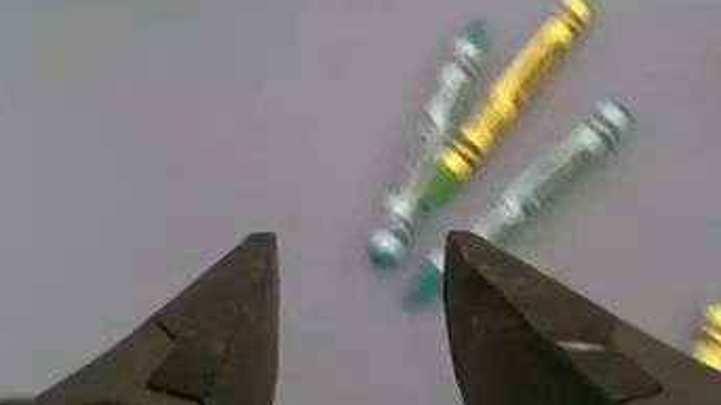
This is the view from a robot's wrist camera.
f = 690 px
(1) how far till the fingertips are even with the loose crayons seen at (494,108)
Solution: It's 112 millimetres.
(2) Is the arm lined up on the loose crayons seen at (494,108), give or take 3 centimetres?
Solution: no
